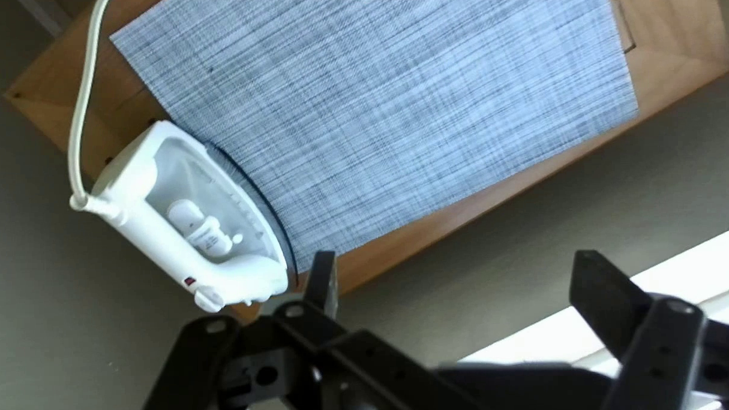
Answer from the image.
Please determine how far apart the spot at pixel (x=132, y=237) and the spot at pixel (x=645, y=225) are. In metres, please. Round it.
Around 0.53m.

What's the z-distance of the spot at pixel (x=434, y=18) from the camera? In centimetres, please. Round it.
I'd say 44cm.

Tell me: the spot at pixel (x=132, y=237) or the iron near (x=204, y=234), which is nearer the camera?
The nearer one is the spot at pixel (x=132, y=237).

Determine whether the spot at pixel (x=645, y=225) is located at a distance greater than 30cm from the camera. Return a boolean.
True

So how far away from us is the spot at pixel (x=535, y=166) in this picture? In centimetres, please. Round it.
51cm, roughly.

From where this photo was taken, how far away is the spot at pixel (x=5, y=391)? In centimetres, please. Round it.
Estimated at 55cm.

